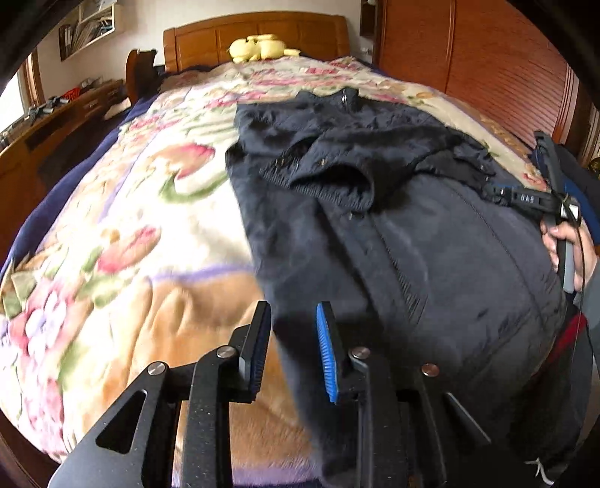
Question: How far off is the point at (457, 332) from the point at (122, 207), in mm? Leave out the unit.
Answer: 387

Question: Which is further off, the point at (186, 267) or the point at (340, 112)?
Answer: point at (340, 112)

Question: How much extra depth does the point at (122, 207) have over the point at (349, 372), in mm? Leave out the unit.
Answer: 183

Question: Between the point at (313, 292) and the point at (340, 112), what's the distance, in mm? Leave out the unit.
Answer: 449

